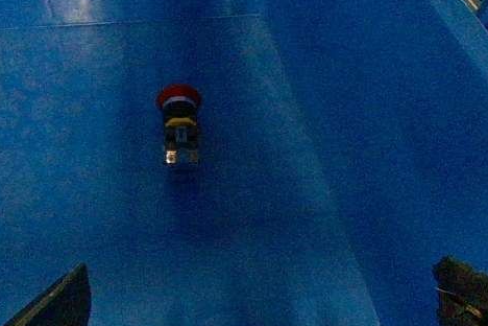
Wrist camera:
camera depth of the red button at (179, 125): 32.9 cm
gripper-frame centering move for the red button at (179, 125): left by 4.1 cm, down by 5.2 cm
